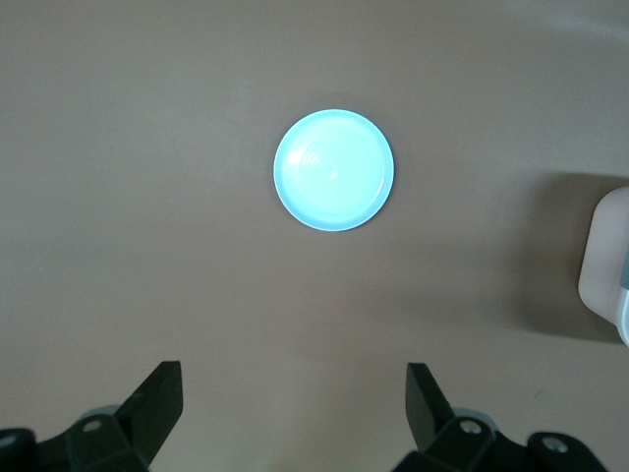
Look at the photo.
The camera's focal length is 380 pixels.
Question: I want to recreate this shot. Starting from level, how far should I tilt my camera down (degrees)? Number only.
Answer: 81

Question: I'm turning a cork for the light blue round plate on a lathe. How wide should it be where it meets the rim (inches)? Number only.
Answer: 7

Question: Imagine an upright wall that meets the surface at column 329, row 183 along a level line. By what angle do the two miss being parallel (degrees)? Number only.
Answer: 87

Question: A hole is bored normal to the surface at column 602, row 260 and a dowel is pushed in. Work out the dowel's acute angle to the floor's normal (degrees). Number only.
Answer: 82

